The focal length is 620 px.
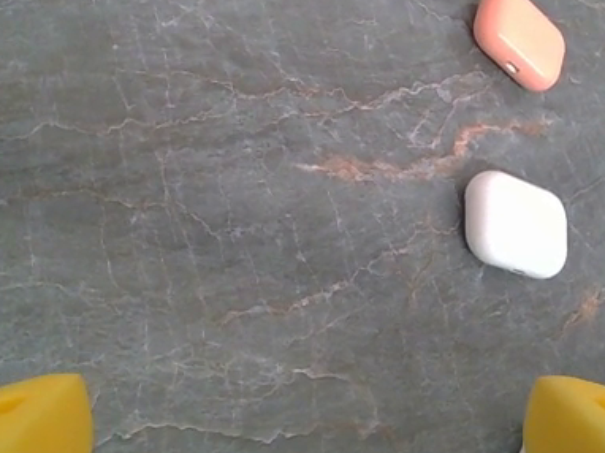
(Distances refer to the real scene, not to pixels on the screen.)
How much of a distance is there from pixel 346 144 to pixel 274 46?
2.02 inches

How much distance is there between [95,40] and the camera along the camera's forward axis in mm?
213

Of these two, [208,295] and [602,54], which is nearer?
[208,295]

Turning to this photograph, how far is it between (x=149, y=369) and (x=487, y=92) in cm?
22.6

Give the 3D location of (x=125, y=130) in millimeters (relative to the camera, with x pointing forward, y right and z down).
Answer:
(213, -61, -33)

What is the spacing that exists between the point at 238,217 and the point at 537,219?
0.489 feet

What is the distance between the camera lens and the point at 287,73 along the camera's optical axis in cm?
25.7

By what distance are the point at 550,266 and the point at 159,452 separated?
197 millimetres

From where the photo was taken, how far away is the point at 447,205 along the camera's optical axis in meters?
0.291

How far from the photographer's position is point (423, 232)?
10.98 inches

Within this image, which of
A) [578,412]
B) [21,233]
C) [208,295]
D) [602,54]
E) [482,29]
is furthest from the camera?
[602,54]

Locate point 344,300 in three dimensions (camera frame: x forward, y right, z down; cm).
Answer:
(24.8, 1.6, 2.8)

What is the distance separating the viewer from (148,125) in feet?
0.713

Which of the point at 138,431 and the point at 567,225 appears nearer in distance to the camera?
the point at 138,431

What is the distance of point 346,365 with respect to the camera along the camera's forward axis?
24.2 centimetres

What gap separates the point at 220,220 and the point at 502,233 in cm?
13.1

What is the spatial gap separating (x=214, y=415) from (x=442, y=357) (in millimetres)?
107

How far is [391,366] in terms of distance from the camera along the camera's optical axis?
25.3cm

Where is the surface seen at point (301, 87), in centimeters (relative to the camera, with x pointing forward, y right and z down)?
(25.9, 0.0, -5.9)

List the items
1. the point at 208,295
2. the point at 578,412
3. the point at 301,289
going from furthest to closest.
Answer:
the point at 301,289 > the point at 208,295 > the point at 578,412

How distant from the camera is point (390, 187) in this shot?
0.898 feet

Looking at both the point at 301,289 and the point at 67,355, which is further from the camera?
the point at 301,289

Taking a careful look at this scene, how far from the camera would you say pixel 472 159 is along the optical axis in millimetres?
309
